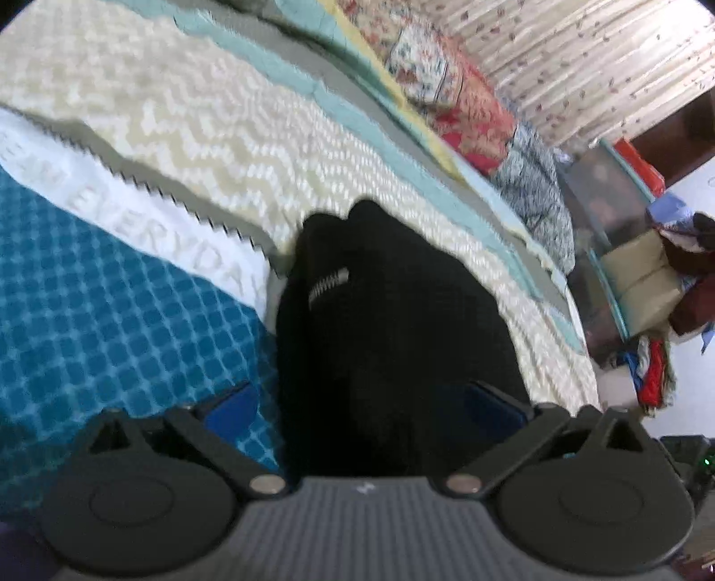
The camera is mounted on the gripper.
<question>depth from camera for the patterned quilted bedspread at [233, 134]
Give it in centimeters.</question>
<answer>Roughly 21.6 centimeters.</answer>
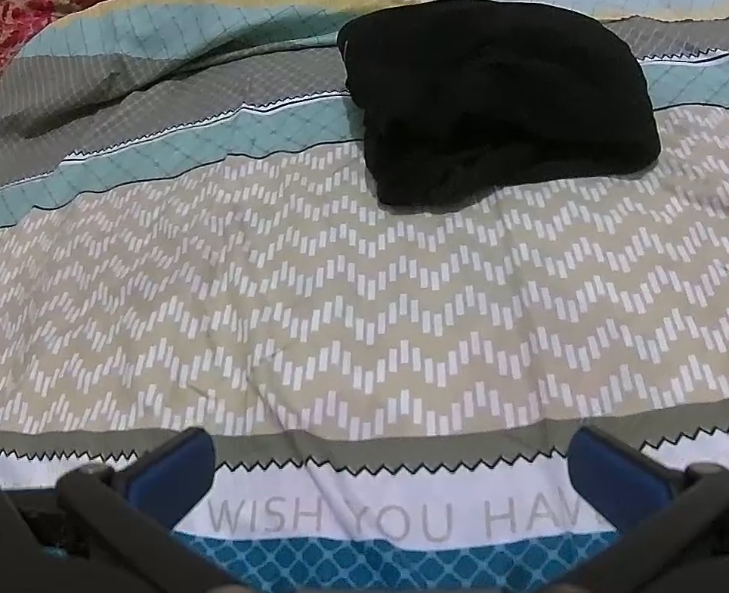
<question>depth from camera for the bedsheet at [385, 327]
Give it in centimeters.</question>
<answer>Roughly 31.3 centimeters.</answer>
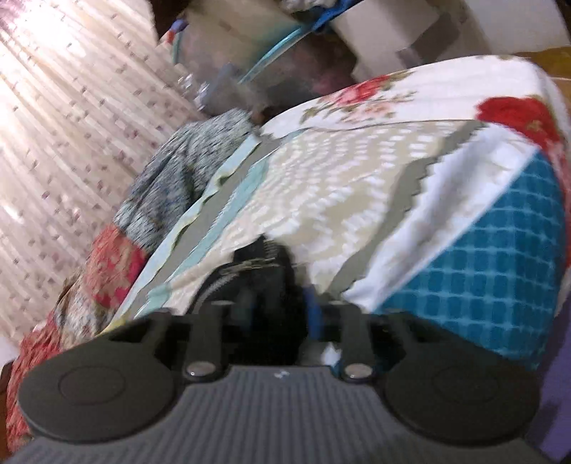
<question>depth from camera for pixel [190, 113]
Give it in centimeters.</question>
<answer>Roughly 122.1 centimeters.</answer>
